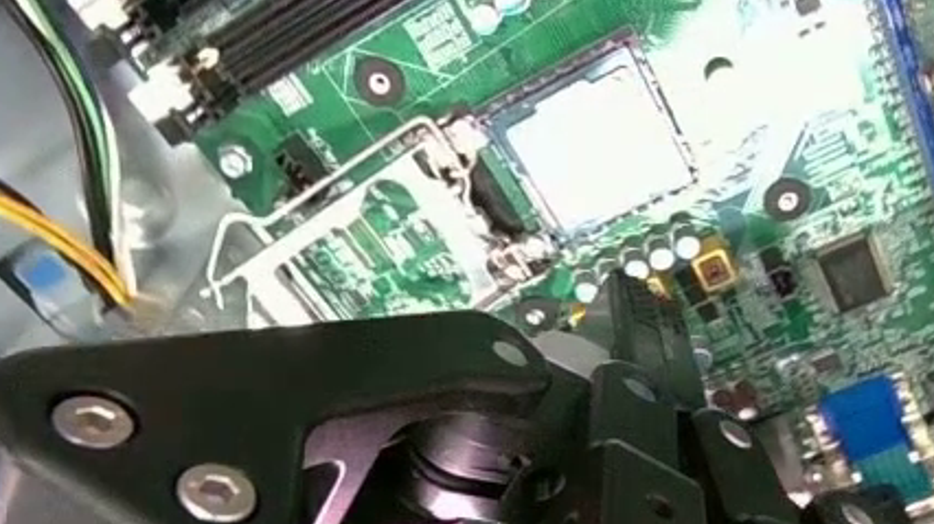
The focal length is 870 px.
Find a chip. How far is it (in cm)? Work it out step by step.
Location: (853, 275)
Opposite edges: (826, 283), (879, 264)
Size in pixels = sqrt((879 - 826)^2 + (283 - 264)^2) = 56 px
True size: about 1.5 cm
Distance = focal length * true size / size in pixels = 870 * 1.5 / 56 = 23.3 cm
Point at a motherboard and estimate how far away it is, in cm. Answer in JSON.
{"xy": [910, 121], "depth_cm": 21.2}
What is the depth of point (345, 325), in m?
0.103
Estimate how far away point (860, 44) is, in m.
0.201
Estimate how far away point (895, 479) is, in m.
0.246
